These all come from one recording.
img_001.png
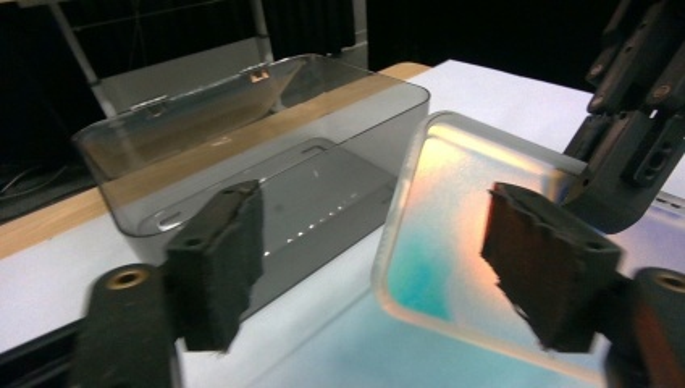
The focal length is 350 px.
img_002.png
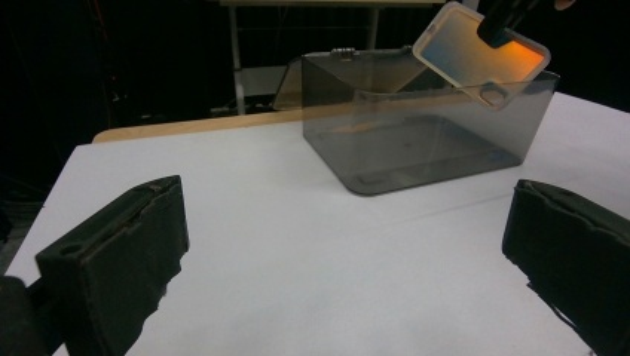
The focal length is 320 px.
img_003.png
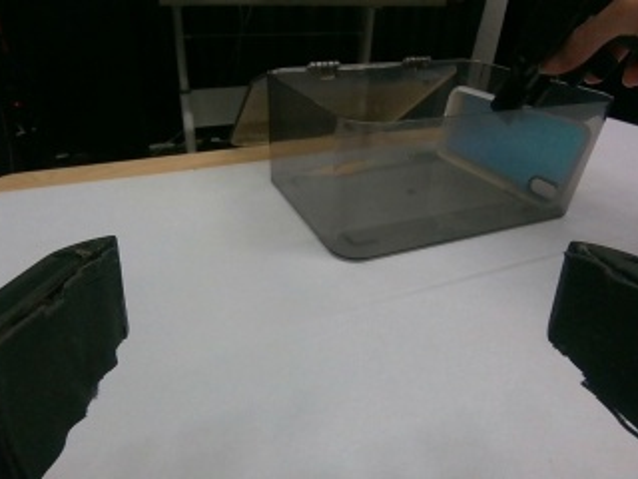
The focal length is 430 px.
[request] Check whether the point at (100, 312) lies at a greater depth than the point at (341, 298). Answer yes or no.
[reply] No.
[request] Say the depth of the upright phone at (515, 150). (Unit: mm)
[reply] 308
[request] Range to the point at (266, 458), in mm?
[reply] 177
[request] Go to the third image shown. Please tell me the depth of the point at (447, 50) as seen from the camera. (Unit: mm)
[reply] 2038
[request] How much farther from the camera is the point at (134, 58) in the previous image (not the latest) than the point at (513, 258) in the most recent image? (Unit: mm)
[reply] 1270
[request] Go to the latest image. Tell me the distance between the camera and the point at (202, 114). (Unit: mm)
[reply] 1695
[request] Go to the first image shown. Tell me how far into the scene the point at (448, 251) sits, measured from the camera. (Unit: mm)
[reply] 131
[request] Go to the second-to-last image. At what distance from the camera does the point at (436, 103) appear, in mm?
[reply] 270
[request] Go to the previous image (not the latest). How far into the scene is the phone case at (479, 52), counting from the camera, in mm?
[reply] 355
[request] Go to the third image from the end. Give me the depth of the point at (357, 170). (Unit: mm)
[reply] 242
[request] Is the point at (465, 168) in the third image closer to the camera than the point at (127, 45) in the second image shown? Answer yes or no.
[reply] Yes.
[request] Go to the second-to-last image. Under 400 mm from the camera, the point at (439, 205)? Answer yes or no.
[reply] Yes.
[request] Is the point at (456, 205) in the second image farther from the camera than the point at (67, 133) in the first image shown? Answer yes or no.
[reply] No.
